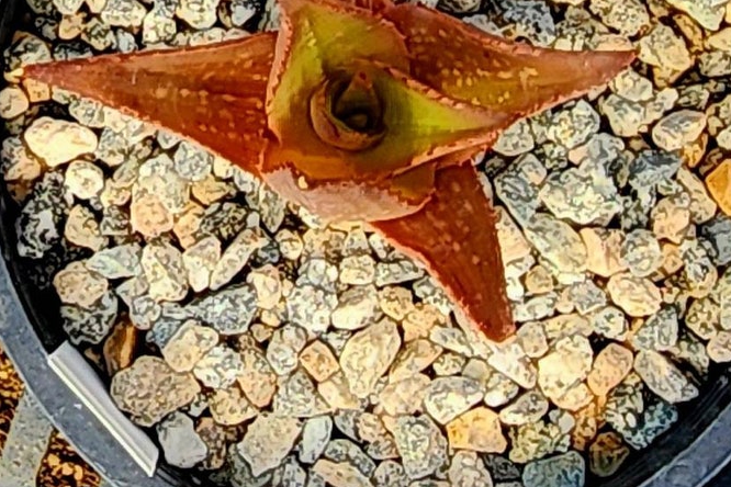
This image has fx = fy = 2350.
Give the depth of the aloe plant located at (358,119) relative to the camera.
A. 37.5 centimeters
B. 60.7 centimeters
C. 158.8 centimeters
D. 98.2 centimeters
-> A. 37.5 centimeters
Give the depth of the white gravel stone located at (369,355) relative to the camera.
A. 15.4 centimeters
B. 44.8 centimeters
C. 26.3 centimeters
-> B. 44.8 centimeters
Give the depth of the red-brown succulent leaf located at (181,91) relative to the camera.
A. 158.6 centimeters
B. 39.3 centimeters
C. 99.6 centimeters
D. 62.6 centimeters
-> B. 39.3 centimeters
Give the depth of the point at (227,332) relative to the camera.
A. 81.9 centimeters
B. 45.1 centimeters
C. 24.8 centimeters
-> B. 45.1 centimeters
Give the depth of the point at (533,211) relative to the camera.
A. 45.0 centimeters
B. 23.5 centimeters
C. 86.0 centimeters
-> A. 45.0 centimeters
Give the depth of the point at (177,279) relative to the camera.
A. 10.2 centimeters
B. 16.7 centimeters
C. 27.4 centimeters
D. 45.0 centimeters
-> D. 45.0 centimeters
